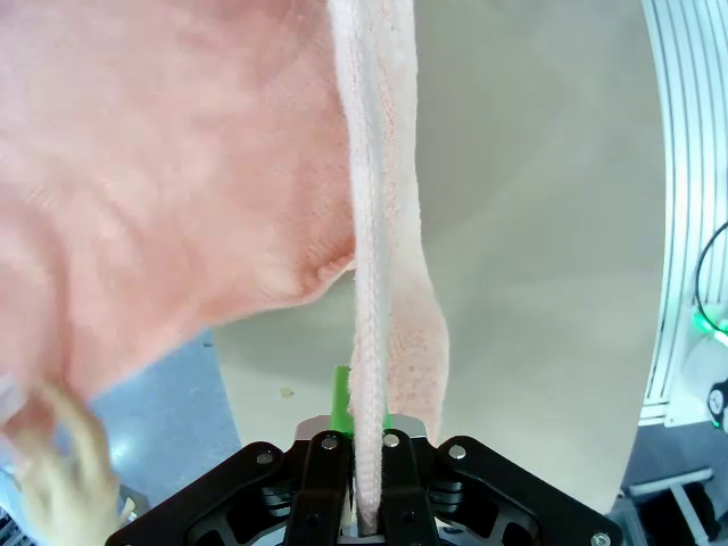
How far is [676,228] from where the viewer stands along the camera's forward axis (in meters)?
0.51

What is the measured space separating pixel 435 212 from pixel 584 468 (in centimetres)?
42.6

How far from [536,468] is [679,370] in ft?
1.10

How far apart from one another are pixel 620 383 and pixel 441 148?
0.37 m

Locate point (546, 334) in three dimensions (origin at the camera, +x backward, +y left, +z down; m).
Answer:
(-0.455, -0.218, 0.065)

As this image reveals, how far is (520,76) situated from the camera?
1.250 feet

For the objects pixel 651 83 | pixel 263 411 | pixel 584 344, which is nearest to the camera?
pixel 651 83

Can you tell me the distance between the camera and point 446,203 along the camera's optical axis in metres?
0.44

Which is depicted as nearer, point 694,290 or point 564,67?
point 564,67

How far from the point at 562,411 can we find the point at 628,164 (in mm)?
317

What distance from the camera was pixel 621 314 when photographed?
16.83 inches

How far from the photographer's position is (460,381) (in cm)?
49.3

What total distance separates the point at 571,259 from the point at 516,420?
220mm

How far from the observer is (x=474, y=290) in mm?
458

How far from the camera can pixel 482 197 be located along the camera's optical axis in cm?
42.7

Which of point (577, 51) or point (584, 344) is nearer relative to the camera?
point (577, 51)

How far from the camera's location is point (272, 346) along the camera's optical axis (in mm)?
531

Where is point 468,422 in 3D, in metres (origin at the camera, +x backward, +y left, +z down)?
(-0.507, -0.138, 0.187)

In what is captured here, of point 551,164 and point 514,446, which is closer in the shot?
point 551,164

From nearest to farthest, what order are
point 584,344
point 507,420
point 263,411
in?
point 584,344 → point 507,420 → point 263,411

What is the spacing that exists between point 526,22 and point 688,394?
0.66 metres

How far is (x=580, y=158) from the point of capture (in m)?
0.39

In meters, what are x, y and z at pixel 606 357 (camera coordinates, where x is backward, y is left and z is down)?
(-0.446, -0.304, 0.097)
